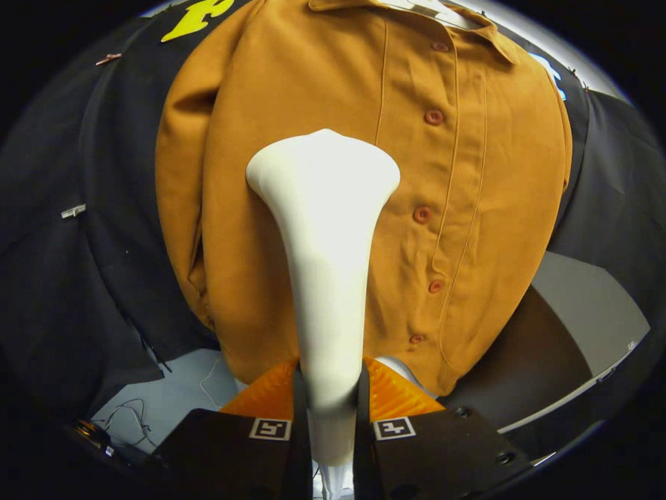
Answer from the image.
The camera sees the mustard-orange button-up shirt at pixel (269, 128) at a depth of 5.6 inches.
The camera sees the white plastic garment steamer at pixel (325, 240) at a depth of 4.3 inches.
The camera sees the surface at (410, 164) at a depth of 6.3 inches.
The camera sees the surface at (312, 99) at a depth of 5.2 inches.
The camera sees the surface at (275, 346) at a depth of 8.7 inches.
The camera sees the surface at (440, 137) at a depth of 5.9 inches.
